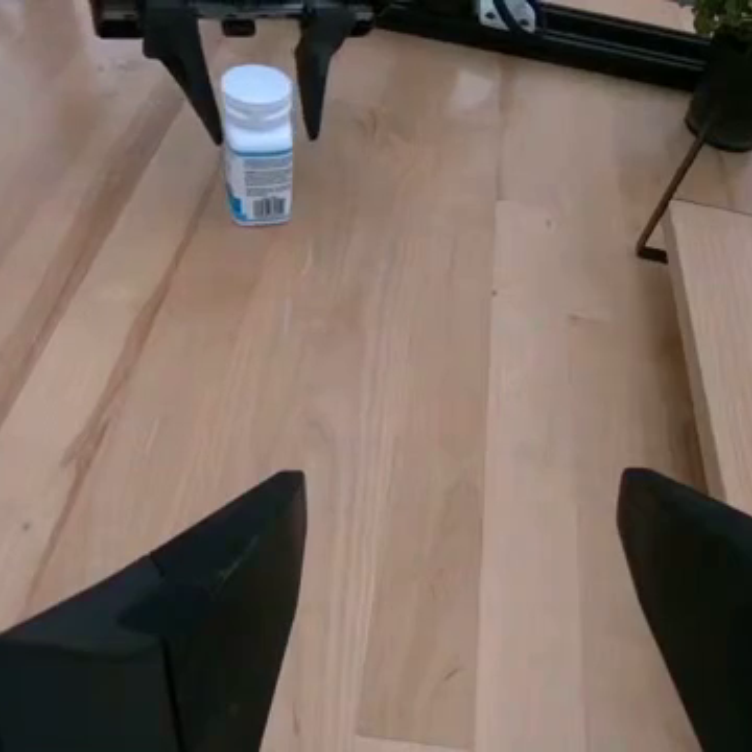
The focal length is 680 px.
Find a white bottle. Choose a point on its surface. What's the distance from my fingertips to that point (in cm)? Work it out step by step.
Where the fingertips would meet: pixel (461, 493), depth ~ 10.9 cm
White bottle: pixel (255, 84), depth ~ 37.2 cm
Forward = object depth - fingertip depth = 37.2 - 10.9 = 26.3 cm
Right of the fingertips ~ -8.8 cm
Down from the fingertips ~ -18.1 cm
Distance = sqrt(forward**2 + right**2 + down**2) = sqrt(26.3**2 + (-8.8)**2 + (-18.1)**2) = 33.1 cm
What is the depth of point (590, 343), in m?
0.407
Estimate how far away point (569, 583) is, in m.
0.315
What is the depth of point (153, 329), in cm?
36.6
